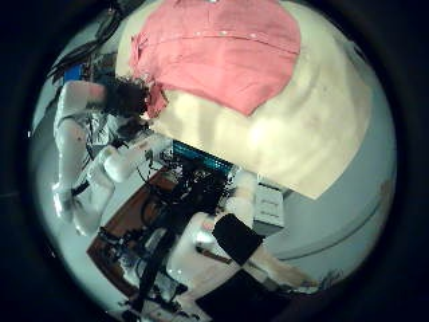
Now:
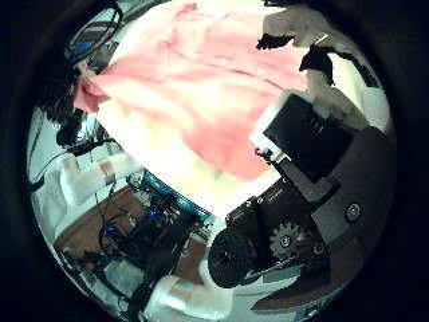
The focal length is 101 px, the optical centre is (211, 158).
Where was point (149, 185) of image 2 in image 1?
[179, 156]
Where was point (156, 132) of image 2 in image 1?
[178, 109]
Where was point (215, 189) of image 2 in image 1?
[228, 140]
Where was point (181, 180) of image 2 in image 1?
[203, 139]
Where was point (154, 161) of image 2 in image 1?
[181, 131]
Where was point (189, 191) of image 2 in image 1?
[210, 147]
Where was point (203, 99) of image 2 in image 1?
[205, 78]
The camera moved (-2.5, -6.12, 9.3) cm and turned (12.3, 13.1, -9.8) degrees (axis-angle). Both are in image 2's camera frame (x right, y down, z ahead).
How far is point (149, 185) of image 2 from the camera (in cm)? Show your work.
In image 1: (179, 156)
Lens distortion: too large to triangulate
Depth by eye ≈ 39.2 cm
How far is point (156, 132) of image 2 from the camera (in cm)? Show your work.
In image 1: (178, 109)
Lens distortion: too large to triangulate
Depth by eye ≈ 24.4 cm
